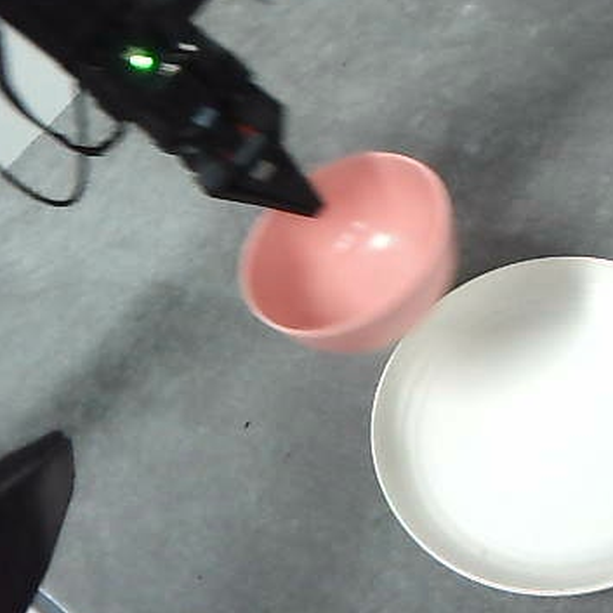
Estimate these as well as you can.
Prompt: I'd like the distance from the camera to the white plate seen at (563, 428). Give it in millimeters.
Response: ~437 millimeters.

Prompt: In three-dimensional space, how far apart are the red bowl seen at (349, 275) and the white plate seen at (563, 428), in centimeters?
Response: ~15.9 centimeters.

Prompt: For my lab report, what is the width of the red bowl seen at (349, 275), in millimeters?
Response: ~128 millimeters.

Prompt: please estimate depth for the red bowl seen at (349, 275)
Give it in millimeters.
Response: ~497 millimeters.

